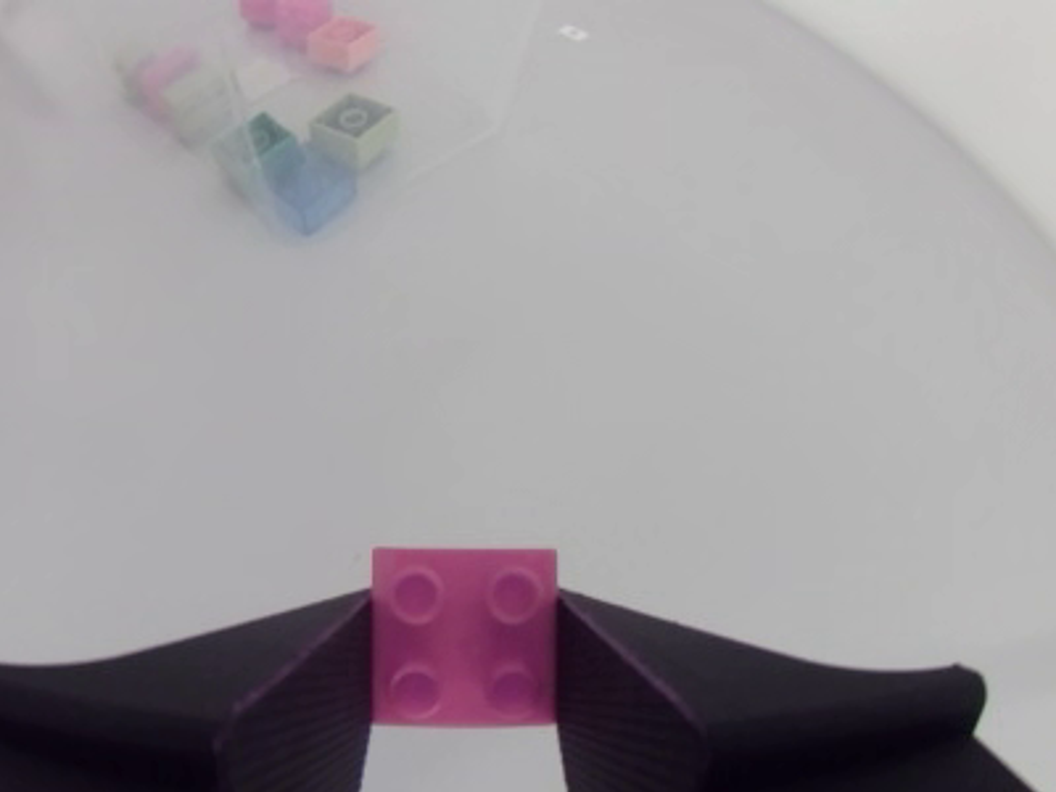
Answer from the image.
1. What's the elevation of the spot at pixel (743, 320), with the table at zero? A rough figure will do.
approx. 0 inches
